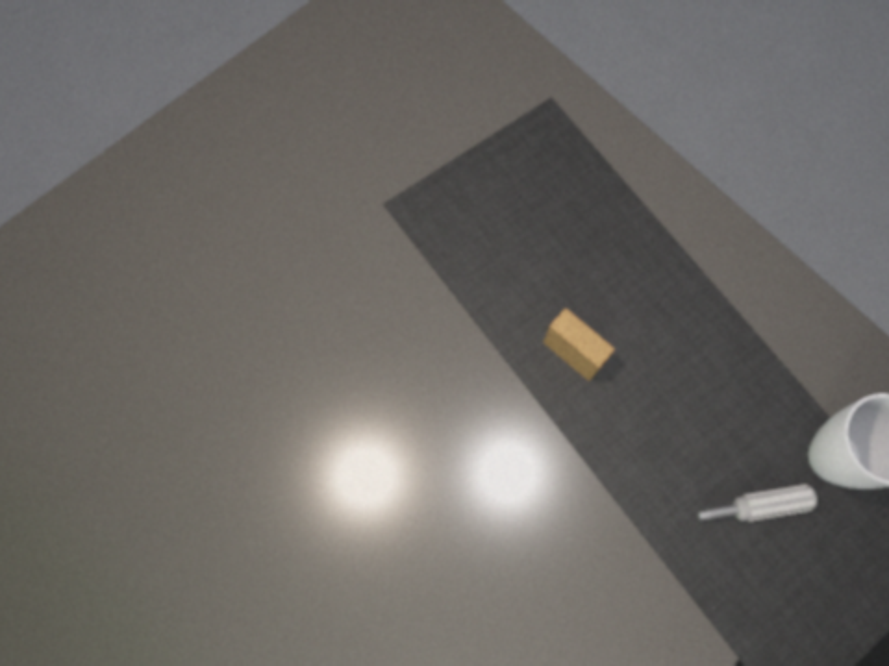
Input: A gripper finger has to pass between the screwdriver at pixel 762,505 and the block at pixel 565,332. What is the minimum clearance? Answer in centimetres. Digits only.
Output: 16
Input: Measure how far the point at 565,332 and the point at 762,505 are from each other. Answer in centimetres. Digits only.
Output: 25
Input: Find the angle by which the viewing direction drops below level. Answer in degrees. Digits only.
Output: 73
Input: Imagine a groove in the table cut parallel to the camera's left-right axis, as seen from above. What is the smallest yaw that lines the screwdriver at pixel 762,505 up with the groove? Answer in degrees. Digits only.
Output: 8
